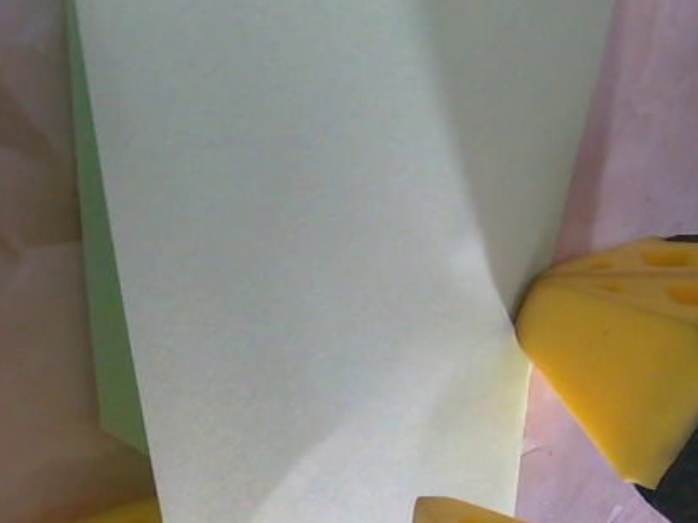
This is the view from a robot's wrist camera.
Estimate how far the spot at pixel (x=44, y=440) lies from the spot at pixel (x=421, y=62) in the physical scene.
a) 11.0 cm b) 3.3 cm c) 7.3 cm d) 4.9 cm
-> c) 7.3 cm
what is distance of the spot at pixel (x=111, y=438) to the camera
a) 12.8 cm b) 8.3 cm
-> b) 8.3 cm
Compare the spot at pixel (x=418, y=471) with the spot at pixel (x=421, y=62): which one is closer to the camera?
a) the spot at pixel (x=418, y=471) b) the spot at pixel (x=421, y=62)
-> b) the spot at pixel (x=421, y=62)
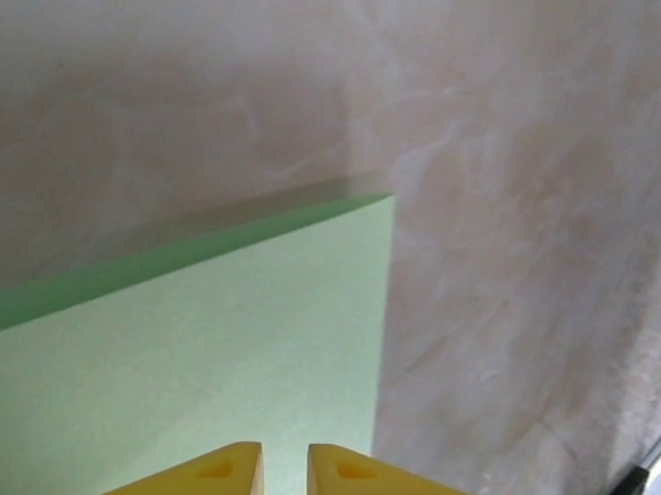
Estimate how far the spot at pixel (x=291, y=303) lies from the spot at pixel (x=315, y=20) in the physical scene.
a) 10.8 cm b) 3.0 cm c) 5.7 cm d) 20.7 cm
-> c) 5.7 cm
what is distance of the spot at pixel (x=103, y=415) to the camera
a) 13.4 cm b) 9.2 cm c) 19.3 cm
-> b) 9.2 cm
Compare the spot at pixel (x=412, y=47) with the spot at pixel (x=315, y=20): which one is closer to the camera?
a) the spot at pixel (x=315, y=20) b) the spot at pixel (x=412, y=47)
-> a) the spot at pixel (x=315, y=20)
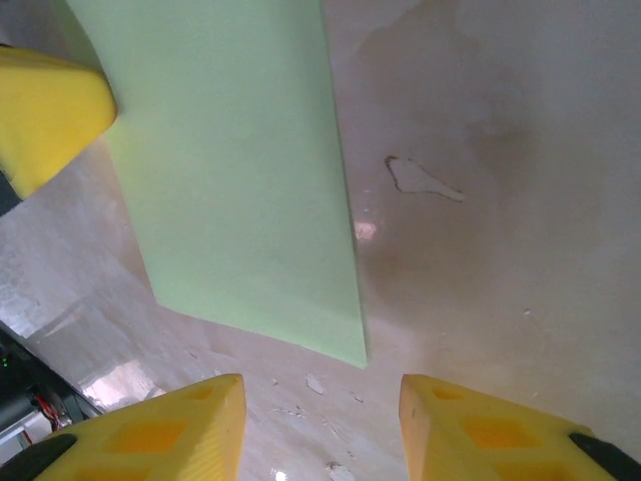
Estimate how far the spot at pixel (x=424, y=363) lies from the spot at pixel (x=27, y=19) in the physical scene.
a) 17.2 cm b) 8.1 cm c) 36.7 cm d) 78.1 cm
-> a) 17.2 cm
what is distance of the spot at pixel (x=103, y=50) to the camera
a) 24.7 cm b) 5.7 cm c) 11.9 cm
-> c) 11.9 cm
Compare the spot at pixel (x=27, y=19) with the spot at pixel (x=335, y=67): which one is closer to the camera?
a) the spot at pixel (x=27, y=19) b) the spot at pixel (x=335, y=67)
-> b) the spot at pixel (x=335, y=67)
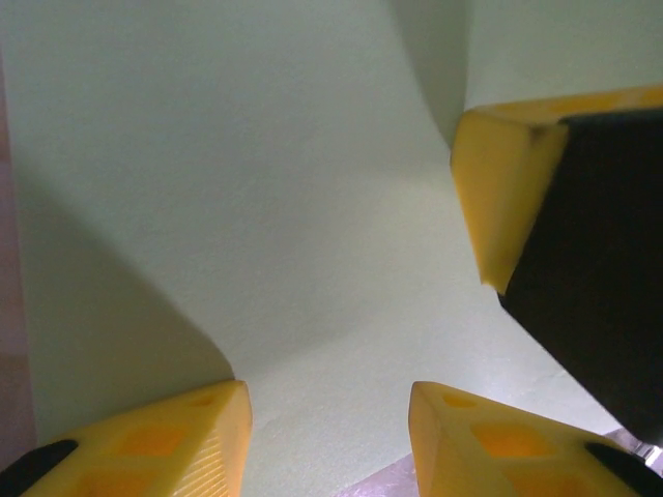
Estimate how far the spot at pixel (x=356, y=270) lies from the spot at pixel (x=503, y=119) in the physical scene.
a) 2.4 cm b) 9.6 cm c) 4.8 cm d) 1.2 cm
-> c) 4.8 cm
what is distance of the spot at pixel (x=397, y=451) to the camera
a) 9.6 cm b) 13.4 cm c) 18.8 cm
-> b) 13.4 cm
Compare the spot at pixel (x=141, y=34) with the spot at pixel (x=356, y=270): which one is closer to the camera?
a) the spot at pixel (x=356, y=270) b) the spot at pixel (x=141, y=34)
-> b) the spot at pixel (x=141, y=34)
